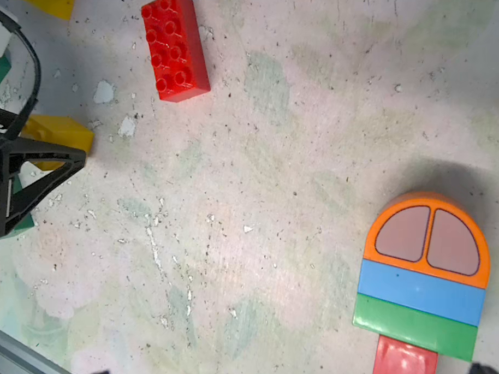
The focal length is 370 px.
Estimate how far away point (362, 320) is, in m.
0.211
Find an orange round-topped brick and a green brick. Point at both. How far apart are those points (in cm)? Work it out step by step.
Orange round-topped brick: pixel (423, 237), depth ~ 19.6 cm
Green brick: pixel (434, 333), depth ~ 19.8 cm
Offset across the image ~ 4.8 cm
Depth offset = 19.8 - 19.6 = 0.2 cm
Distance = sqrt(offset across the image**2 + depth offset**2) = sqrt(4.8**2 + 0.2**2) = 4.8 cm
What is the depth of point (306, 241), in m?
0.254
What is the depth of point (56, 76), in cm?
32.8
